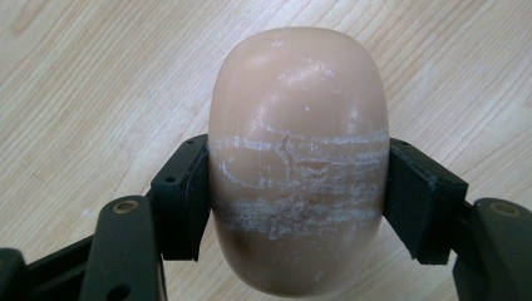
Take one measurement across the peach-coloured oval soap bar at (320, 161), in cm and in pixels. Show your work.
Actual size ~ 4.8 cm
Edge pixels: (210, 161), (387, 161)
Size in the image = 387 - 210 = 177 px
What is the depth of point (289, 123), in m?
0.065
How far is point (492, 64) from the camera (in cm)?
13.6
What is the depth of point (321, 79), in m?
0.065
